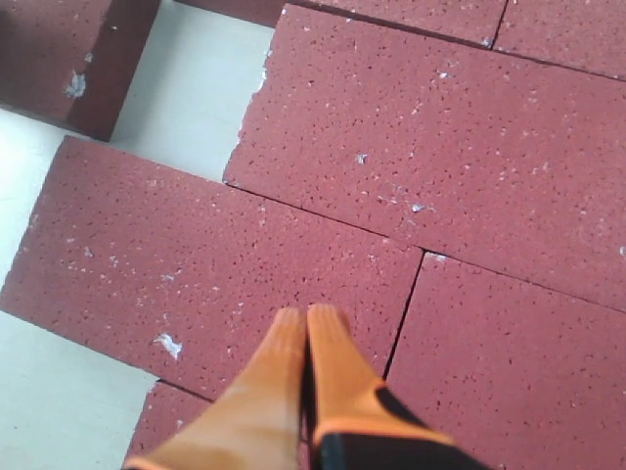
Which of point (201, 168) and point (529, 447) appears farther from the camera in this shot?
point (201, 168)

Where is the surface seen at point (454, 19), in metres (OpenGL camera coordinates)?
(0.083, 0.114, -0.282)

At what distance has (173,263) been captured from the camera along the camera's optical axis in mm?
291

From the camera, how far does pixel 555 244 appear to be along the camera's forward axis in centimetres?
25.6

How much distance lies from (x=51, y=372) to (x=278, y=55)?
27.1cm

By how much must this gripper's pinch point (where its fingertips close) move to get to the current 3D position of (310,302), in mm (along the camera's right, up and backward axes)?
(0, -17, -153)

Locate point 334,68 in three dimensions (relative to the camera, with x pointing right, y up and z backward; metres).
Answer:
(0.013, 0.089, -0.291)

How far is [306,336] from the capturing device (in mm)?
99

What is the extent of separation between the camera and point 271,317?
0.906 ft

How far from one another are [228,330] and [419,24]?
210 millimetres

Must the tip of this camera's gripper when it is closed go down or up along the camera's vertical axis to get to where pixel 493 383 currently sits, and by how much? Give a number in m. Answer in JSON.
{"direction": "down", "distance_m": 0.055}

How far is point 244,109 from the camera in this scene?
13.62 inches

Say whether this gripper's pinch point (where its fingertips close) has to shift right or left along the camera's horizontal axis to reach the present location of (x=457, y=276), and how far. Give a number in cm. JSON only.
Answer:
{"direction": "right", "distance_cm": 7.9}

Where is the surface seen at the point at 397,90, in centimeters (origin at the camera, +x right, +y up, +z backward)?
(5.0, 7.3, -28.2)

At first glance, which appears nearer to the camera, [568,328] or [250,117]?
[568,328]

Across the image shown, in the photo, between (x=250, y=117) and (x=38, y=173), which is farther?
(x=38, y=173)

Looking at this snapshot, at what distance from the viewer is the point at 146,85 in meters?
0.362

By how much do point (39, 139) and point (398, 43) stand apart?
0.901 feet

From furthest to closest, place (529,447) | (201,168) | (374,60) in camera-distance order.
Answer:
1. (201,168)
2. (374,60)
3. (529,447)

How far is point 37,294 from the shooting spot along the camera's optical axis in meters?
0.302

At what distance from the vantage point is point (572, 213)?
257 millimetres

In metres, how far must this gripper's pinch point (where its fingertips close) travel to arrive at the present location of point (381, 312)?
0.152

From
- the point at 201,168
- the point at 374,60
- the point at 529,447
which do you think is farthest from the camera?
the point at 201,168

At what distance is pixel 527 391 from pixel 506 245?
0.075 metres

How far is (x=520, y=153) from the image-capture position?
0.871ft

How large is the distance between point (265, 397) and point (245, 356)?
207 millimetres

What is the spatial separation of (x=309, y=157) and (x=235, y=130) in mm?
82
